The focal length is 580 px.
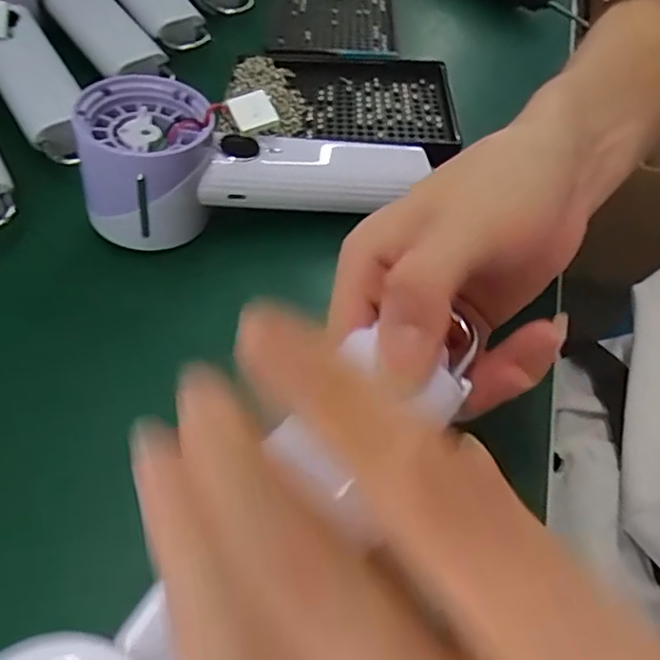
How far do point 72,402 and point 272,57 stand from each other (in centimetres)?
24.8

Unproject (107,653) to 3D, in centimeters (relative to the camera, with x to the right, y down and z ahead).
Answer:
(-4.9, 7.1, 12.8)

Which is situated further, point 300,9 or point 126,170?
point 300,9

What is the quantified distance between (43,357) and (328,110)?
21.6 centimetres

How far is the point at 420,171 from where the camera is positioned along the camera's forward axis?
30.4cm

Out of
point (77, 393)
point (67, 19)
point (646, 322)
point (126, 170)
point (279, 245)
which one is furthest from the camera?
point (67, 19)

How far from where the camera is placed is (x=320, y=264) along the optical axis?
1.003 feet

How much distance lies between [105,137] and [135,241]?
5.0 cm

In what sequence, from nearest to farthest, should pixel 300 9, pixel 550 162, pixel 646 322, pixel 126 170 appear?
1. pixel 550 162
2. pixel 126 170
3. pixel 646 322
4. pixel 300 9

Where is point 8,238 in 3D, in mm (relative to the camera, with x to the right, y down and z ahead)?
(-159, -46, 278)

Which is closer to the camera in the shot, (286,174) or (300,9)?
(286,174)

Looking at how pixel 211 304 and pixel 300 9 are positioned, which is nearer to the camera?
pixel 211 304

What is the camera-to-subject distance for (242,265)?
0.988ft

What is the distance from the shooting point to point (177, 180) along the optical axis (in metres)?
0.257

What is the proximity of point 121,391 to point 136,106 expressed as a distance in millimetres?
141

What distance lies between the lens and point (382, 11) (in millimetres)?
444

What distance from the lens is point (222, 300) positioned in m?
0.299

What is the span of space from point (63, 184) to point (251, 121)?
0.116m

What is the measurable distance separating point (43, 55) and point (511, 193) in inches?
12.16

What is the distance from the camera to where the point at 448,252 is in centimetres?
17.2

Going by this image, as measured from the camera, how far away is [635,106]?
0.276m

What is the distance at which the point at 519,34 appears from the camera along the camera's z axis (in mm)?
461

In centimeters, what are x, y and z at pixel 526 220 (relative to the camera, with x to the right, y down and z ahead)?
(6.1, -3.5, 18.3)
